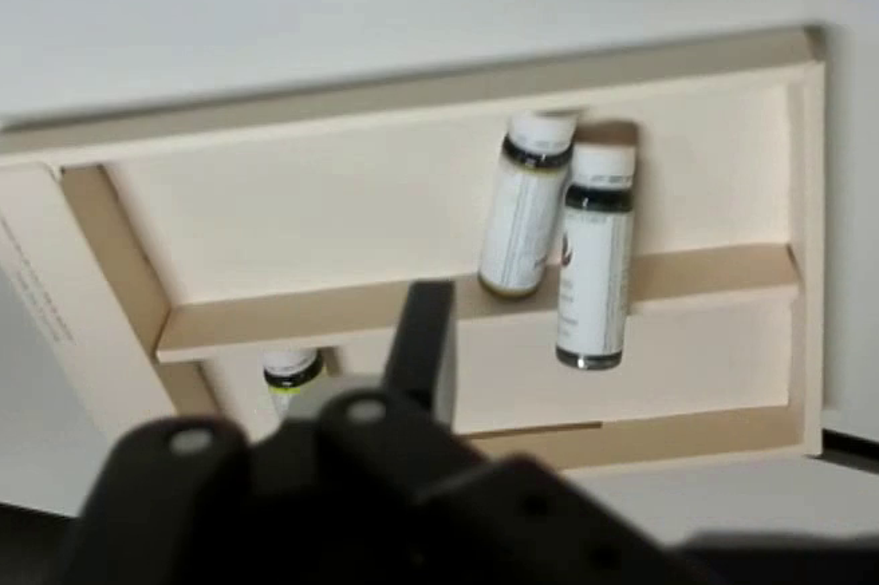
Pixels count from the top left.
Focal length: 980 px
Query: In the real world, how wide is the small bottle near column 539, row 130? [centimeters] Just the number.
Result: 2.2
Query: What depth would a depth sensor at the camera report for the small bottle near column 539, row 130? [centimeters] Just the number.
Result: 31.7
